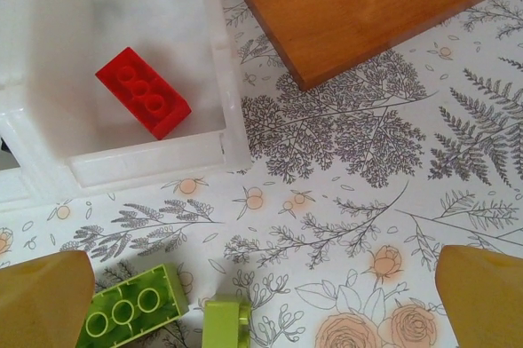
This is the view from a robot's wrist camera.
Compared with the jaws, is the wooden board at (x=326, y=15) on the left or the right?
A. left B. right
B
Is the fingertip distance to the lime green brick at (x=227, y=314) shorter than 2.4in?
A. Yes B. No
B
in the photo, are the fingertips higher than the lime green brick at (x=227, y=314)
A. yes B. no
A
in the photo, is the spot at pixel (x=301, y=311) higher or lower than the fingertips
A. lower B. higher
A
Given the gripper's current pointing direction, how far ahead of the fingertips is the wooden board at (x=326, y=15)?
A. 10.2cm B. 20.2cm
B
